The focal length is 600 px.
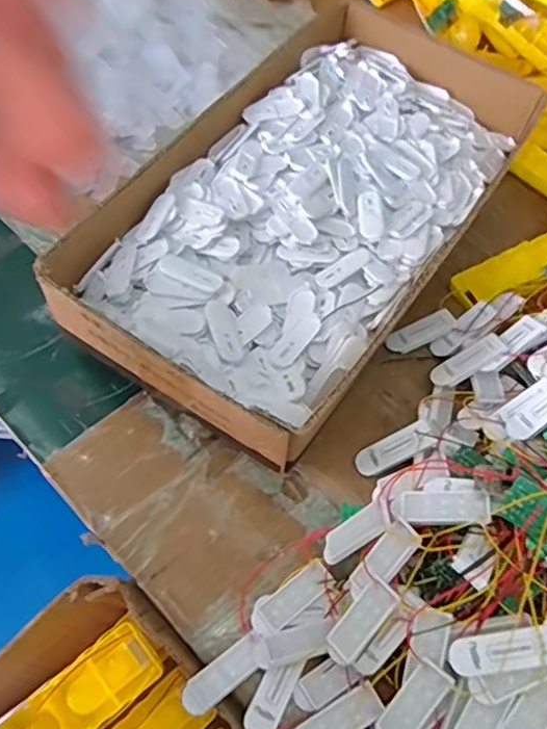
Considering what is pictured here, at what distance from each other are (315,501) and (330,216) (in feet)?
0.74

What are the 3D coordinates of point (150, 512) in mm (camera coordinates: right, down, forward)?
(-85, 102, 412)

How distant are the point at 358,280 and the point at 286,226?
0.07 meters

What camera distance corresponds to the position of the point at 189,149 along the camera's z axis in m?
0.49

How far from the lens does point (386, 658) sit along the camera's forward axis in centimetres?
34.0

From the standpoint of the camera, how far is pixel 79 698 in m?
0.39

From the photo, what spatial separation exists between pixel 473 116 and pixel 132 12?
0.35 meters

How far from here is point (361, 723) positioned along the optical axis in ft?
1.09

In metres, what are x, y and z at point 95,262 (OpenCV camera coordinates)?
(-0.129, -0.073, 0.445)

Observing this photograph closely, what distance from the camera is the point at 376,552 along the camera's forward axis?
0.35 m

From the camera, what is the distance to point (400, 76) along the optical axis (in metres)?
0.58

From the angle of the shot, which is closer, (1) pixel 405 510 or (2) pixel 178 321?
(1) pixel 405 510

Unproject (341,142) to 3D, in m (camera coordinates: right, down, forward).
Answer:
(0.059, -0.189, 0.530)

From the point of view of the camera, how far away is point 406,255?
475 millimetres

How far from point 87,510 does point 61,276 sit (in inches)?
6.34

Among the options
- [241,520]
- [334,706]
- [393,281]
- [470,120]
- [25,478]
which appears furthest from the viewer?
[25,478]

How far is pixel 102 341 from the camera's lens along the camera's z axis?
1.352 ft

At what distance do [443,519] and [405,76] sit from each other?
0.43 m

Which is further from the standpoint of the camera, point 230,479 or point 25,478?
point 25,478

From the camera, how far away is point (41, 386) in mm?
461

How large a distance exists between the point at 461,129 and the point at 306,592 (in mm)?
441

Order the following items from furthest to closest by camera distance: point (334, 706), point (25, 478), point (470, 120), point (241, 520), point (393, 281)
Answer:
point (25, 478) > point (470, 120) > point (393, 281) > point (241, 520) > point (334, 706)

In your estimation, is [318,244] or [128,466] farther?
[318,244]
